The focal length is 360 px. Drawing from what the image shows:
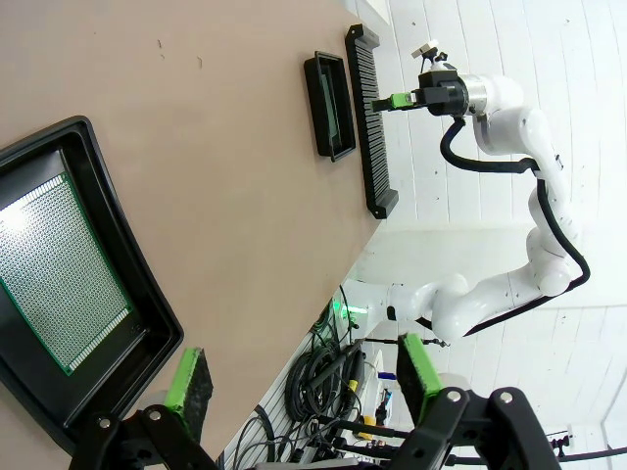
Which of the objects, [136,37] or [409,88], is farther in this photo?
[409,88]

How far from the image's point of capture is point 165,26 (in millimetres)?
267

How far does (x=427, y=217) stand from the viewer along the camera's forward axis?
203.8 cm

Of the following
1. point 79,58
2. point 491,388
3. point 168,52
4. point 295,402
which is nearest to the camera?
point 79,58

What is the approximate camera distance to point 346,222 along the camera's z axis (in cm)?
71.5

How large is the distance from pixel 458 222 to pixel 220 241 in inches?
73.75

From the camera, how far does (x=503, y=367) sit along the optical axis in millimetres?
2258

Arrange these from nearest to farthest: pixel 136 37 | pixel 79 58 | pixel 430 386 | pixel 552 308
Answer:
pixel 430 386, pixel 79 58, pixel 136 37, pixel 552 308

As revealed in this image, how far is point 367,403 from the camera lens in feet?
3.688

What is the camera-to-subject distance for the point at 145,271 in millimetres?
235

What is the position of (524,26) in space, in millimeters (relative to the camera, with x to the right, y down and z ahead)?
(1179, -1185, 1463)

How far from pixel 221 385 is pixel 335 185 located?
428mm

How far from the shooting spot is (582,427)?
2.131 meters

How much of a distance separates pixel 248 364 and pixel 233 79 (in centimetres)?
33.1

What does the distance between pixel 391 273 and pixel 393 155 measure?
0.720 metres

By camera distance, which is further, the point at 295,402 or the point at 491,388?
the point at 491,388

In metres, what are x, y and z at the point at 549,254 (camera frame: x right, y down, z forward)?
(0.538, 0.033, 0.683)

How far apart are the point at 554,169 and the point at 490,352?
2.122 meters

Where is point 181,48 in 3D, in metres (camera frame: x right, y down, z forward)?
(-0.126, -0.184, 0.290)

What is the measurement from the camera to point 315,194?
0.579 metres

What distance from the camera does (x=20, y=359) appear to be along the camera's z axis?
158 mm

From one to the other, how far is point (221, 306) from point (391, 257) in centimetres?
185.8
